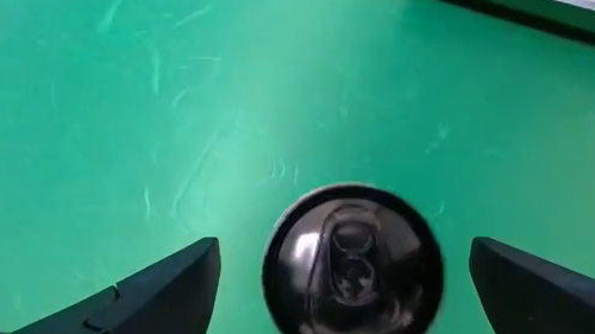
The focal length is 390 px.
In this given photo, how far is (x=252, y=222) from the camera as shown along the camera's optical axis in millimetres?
263

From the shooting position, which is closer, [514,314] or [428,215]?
[514,314]

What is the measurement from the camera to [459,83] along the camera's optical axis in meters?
0.28

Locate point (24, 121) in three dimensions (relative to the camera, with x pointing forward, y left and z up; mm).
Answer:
(274, 190, 31)

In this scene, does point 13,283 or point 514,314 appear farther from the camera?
point 13,283

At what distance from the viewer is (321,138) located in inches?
10.78

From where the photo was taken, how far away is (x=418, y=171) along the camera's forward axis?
0.881 ft

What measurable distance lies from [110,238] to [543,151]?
0.31 meters

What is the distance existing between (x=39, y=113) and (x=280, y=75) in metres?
0.17

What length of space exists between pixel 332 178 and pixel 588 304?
20.6cm

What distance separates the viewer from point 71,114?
0.905ft

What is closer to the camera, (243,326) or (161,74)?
(243,326)

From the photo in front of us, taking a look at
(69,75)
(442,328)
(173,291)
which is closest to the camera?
(173,291)

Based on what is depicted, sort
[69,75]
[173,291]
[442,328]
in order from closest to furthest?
[173,291]
[442,328]
[69,75]

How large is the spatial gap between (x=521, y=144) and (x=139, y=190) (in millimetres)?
271

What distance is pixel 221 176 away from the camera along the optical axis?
0.27 metres

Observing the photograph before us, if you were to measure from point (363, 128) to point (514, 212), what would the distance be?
0.12 metres

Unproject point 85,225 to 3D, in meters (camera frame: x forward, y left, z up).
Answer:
(0.262, 0.143, -0.040)

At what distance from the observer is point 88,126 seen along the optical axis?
0.27 m

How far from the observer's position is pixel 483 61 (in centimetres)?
28.4

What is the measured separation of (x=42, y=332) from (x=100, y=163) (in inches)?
9.24

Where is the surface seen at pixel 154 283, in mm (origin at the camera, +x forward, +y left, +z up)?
(76, 28, -23)

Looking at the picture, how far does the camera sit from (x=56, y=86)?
27.9 centimetres
